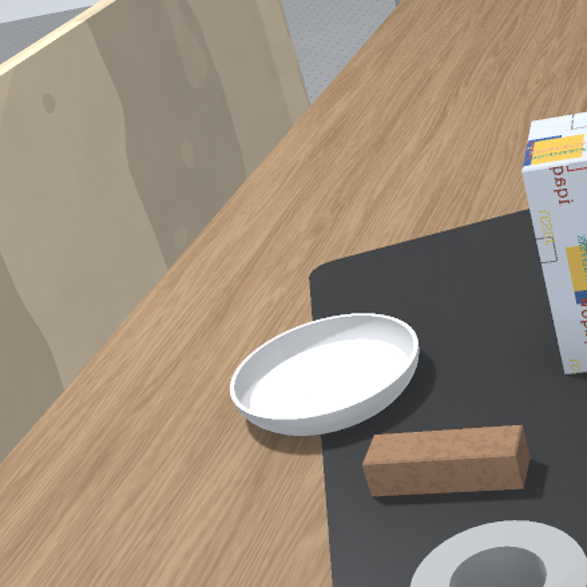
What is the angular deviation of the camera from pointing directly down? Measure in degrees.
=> 65°.
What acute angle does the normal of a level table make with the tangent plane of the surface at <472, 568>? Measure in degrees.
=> 0°.
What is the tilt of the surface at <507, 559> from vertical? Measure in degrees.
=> 0°.
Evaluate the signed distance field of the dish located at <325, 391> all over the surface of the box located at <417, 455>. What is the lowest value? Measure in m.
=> 0.03m.
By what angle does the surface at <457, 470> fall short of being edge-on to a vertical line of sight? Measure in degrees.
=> 0°.
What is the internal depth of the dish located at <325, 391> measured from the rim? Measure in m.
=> 0.01m.
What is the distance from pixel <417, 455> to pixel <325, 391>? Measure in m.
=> 0.10m.
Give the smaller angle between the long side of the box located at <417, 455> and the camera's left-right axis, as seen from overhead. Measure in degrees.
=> 18°.
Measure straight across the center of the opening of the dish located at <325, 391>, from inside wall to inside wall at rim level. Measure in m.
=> 0.09m.
